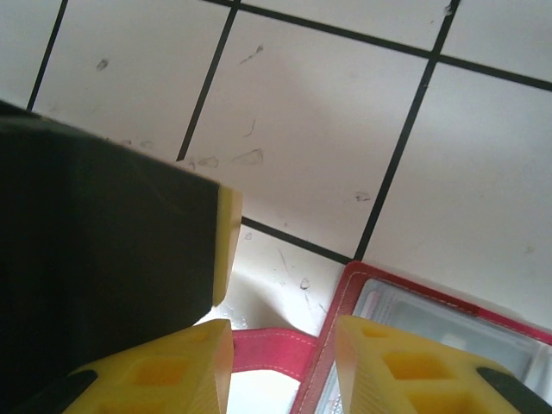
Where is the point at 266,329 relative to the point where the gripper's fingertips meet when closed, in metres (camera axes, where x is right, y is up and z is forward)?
(-0.006, -0.020, 0.063)

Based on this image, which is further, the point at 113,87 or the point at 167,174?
the point at 113,87

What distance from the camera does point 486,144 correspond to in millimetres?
146

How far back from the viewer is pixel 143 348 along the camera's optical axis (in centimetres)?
7.4

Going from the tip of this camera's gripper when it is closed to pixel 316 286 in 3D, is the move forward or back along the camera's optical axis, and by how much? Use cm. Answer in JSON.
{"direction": "forward", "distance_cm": 6.6}

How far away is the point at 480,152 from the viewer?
0.147 meters

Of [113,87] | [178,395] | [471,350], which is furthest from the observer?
[113,87]

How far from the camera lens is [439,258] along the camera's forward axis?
149 mm

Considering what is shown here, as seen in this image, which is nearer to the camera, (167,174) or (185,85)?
(167,174)

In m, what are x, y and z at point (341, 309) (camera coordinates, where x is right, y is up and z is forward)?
(0.030, -0.044, 0.152)

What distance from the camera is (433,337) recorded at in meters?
0.137

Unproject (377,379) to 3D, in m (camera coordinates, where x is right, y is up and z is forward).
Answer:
(0.018, -0.030, 0.060)

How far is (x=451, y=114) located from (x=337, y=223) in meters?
0.070

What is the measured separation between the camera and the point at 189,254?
0.085m

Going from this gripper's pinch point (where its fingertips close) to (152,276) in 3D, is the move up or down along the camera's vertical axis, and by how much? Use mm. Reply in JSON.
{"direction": "up", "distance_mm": 19}

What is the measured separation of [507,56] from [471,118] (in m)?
0.030

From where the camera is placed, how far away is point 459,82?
149mm

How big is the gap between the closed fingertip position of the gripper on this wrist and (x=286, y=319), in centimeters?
7.1

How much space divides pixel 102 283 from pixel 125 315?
0.034 feet

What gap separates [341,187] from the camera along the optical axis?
0.519 ft

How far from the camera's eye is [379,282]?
14.8cm

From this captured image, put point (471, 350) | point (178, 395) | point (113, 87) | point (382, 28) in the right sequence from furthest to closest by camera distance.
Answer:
point (113, 87), point (382, 28), point (471, 350), point (178, 395)

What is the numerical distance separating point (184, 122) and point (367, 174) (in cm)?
9.6

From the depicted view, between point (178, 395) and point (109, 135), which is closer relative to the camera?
point (178, 395)

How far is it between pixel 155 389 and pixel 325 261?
0.359 feet

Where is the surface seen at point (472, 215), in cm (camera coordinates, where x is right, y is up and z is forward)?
(8.5, -0.2, 14.7)
